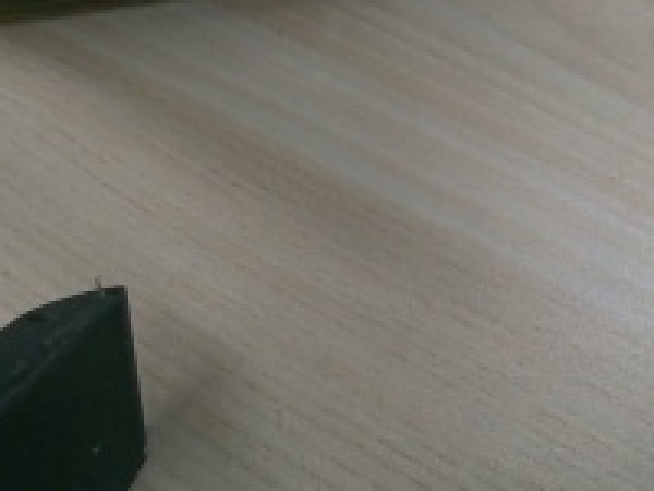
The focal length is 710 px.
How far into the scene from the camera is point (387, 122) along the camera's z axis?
0.12 metres

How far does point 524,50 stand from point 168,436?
88 mm

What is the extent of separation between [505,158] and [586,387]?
4.0cm

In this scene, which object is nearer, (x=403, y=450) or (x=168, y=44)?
(x=403, y=450)

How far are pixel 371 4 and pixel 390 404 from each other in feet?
0.25

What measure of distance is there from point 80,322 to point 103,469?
0.02m

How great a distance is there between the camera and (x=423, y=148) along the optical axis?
0.387ft

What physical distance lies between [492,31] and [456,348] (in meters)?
0.06

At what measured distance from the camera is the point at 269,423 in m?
0.10

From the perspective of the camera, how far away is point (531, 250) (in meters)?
0.11

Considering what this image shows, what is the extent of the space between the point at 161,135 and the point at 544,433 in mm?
79

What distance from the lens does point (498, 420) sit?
3.73 inches

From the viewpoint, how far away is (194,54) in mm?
133

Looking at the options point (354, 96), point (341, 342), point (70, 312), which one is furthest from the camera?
point (354, 96)

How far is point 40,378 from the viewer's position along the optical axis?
0.07 m

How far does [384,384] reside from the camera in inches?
3.91

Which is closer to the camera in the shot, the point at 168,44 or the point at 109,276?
the point at 109,276

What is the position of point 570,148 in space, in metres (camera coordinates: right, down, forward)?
(0.041, -0.016, 0.115)

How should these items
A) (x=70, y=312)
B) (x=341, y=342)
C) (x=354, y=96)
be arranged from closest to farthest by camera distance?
(x=70, y=312) < (x=341, y=342) < (x=354, y=96)

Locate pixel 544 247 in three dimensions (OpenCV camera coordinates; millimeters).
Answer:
(34, 0, 107)

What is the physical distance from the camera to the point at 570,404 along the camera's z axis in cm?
9.5

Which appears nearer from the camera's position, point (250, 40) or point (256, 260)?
point (256, 260)

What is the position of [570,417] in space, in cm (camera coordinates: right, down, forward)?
(3.4, 2.4, 9.4)
